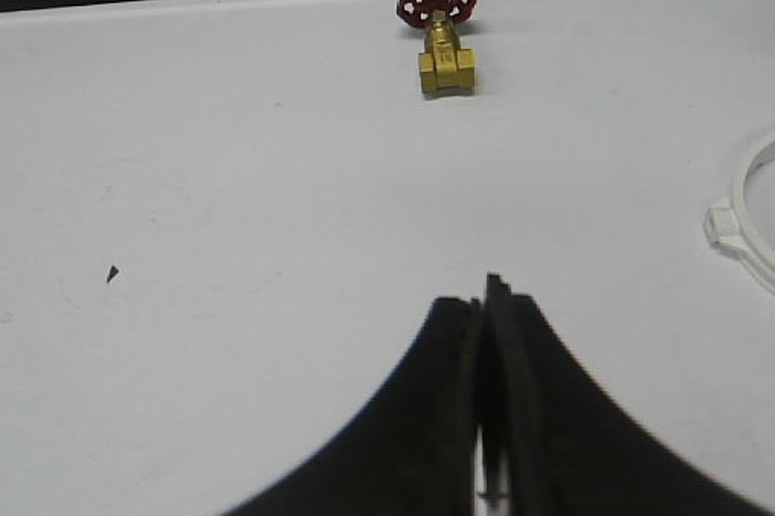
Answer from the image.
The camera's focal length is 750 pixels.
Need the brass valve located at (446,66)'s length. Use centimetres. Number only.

5.5

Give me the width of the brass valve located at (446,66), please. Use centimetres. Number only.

2.8

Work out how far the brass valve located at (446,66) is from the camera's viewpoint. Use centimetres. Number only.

45.8

